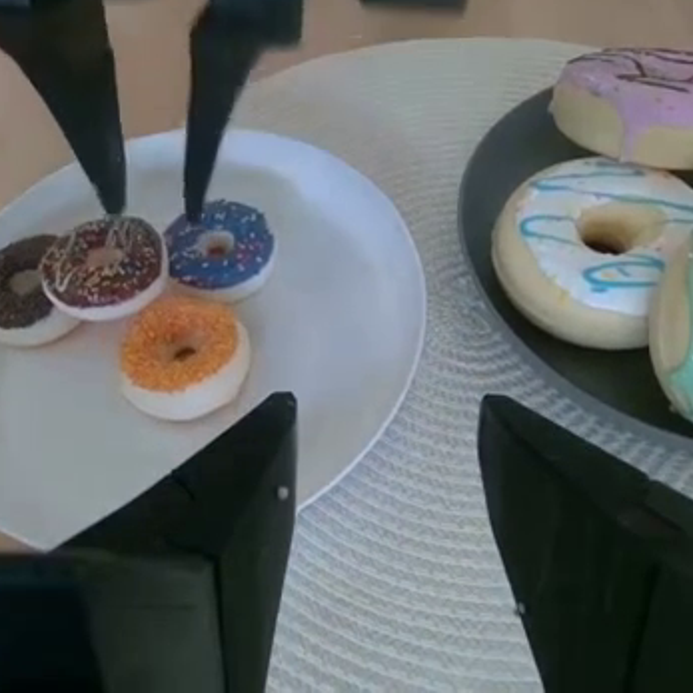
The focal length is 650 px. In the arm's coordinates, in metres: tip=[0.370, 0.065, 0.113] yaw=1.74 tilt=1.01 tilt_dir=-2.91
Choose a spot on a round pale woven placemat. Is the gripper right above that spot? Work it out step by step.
Round pale woven placemat: at (450, 554)
Spot straight below the gripper: (396, 608)
Error right in the image ≈ 0.018 m
Error up in the image ≈ 0.016 m
Image right, in the arm's axes = (cos(yaw), sin(yaw)) = (cos(1.74), sin(1.74)) = (-0.168, 0.986)
Image up, in the arm's axes = (-sin(yaw), cos(yaw)) = (-0.986, -0.168)
Move = error right × image right + error up × image up = 0.018 × (-0.168, 0.986) + 0.016 × (-0.986, -0.168) = (-0.019, 0.015) m
Goal = tip + move = (0.370, 0.065) + (-0.019, 0.015) = (0.351, 0.080) m
Length of the move = √((-0.019)² + 0.015²) = 0.024 m
Lined up (within 0.02 m)? 0.024 ≥ 0.02, so no
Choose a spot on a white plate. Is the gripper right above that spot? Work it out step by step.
White plate: at (350, 354)
Spot straight below the gripper: (396, 608)
Error right in the image ≈ -0.011 m
Error up in the image ≈ 0.087 m
Image right, in the arm's axes = (cos(yaw), sin(yaw)) = (cos(1.74), sin(1.74)) = (-0.168, 0.986)
Image up, in the arm's axes = (-sin(yaw), cos(yaw)) = (-0.986, -0.168)
Move = error right × image right + error up × image up = -0.011 × (-0.168, 0.986) + 0.087 × (-0.986, -0.168) = (-0.084, -0.025) m
Goal = tip + move = (0.370, 0.065) + (-0.084, -0.025) = (0.286, 0.040) m
Length of the move = √((-0.084)² + (-0.025)²) = 0.088 m
Lined up (within 0.02 m)? 0.088 ≥ 0.02, so no
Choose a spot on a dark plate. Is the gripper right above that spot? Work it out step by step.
Dark plate: at (490, 174)
Spot straight below the gripper: (396, 608)
Error right in the image ≈ 0.050 m
Error up in the image ≈ 0.166 m
Image right, in the arm's axes = (cos(yaw), sin(yaw)) = (cos(1.74), sin(1.74)) = (-0.168, 0.986)
Image up, in the arm's axes = (-sin(yaw), cos(yaw)) = (-0.986, -0.168)
Move = error right × image right + error up × image up = 0.050 × (-0.168, 0.986) + 0.166 × (-0.986, -0.168) = (-0.172, 0.021) m
Goal = tip + move = (0.370, 0.065) + (-0.172, 0.021) = (0.198, 0.086) m
Length of the move = √((-0.172)² + 0.021²) = 0.173 m
Lined up (within 0.02 m)? 0.173 ≥ 0.02, so no
